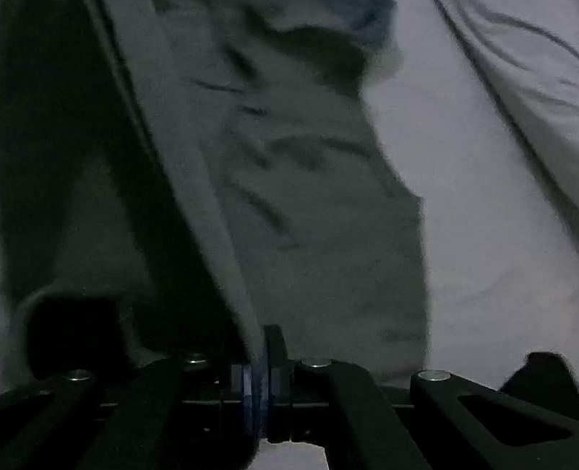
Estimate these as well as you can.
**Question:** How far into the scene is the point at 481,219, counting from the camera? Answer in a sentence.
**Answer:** Its depth is about 628 mm.

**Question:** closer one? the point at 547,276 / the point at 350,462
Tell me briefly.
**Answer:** Looks like the point at 350,462.

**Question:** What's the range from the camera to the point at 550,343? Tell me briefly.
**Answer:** Approximately 639 mm.

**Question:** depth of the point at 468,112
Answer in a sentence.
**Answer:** The camera is 691 mm from the point at 468,112.

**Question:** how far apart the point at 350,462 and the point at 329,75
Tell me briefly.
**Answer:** Around 488 mm.

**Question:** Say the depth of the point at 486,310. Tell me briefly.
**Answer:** Close to 579 mm.

